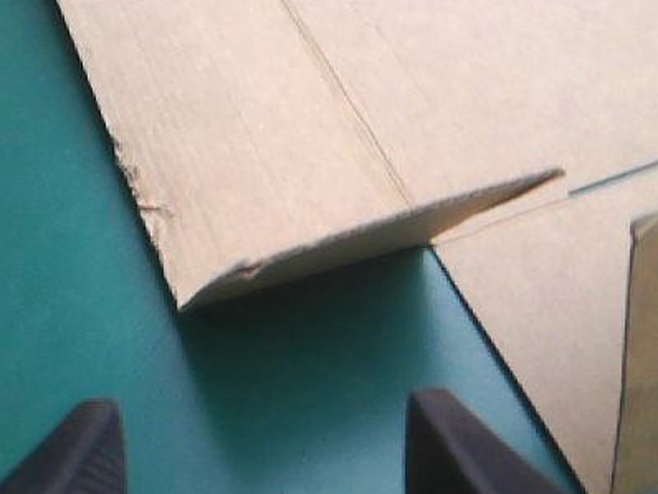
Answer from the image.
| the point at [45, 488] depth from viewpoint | 8.8 cm. |
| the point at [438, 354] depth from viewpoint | 27.6 cm. |
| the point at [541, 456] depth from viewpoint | 26.0 cm. |
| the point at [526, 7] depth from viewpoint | 37.4 cm. |
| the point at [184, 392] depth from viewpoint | 26.1 cm. |
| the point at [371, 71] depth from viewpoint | 34.6 cm. |
